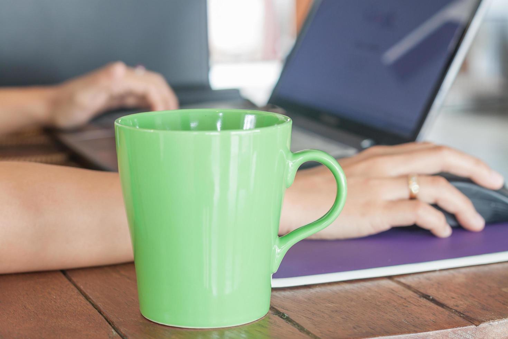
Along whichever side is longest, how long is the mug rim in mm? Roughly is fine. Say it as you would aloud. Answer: Eighty-nine millimetres
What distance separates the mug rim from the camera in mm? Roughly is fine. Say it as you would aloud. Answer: Four hundred nine millimetres
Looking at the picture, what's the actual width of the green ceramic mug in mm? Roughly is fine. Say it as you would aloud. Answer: One hundred three millimetres
